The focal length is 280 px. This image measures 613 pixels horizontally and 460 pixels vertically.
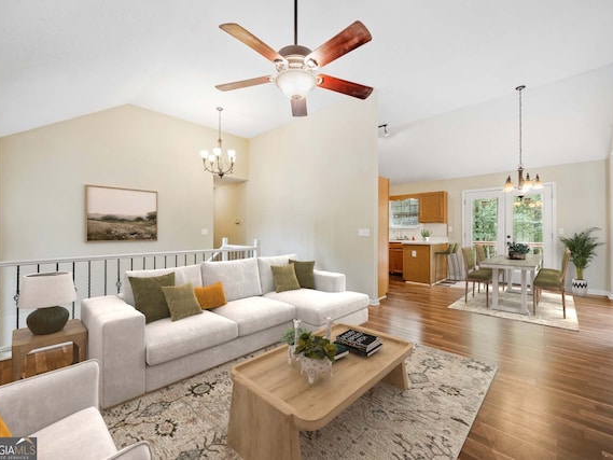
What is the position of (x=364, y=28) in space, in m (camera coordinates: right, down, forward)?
(0.35, -1.21, 1.69)

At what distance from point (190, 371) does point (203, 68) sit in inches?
145

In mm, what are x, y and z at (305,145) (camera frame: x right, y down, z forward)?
(-14, -1638, 5517)

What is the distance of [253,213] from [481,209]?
5383 millimetres

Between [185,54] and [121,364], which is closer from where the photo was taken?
[121,364]

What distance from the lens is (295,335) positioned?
1768 mm

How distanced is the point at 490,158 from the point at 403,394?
18.9 ft

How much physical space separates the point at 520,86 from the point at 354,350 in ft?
15.0

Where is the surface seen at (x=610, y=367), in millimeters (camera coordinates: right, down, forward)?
(2720, 1233, 2464)

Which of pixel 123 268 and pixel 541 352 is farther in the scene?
pixel 123 268

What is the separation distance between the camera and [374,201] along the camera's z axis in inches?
177

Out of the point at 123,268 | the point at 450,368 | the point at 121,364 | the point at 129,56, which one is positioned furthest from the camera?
the point at 123,268

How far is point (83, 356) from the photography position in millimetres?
2277

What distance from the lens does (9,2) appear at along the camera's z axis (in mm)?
1734

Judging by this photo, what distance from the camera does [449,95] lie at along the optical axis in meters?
4.45

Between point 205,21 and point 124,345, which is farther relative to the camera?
point 205,21

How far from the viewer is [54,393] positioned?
1.25m

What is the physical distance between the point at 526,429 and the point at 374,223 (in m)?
3.12

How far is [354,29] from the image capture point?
5.68 ft

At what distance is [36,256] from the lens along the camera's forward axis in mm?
4309

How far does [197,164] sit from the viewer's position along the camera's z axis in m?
5.98

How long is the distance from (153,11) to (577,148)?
6823mm

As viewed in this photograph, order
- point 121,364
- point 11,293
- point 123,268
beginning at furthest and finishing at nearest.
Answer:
point 123,268 > point 11,293 > point 121,364
